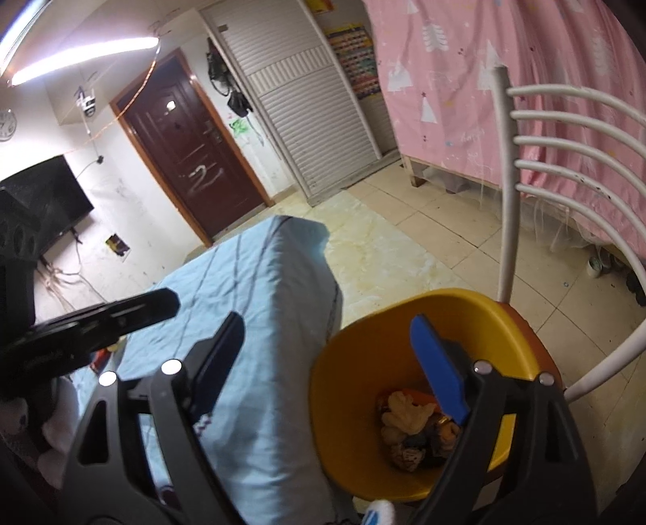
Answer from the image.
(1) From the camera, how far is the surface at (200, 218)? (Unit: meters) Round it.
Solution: approximately 2.5 m
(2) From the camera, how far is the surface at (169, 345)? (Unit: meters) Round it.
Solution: approximately 0.2 m
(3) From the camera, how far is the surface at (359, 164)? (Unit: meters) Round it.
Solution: approximately 2.1 m
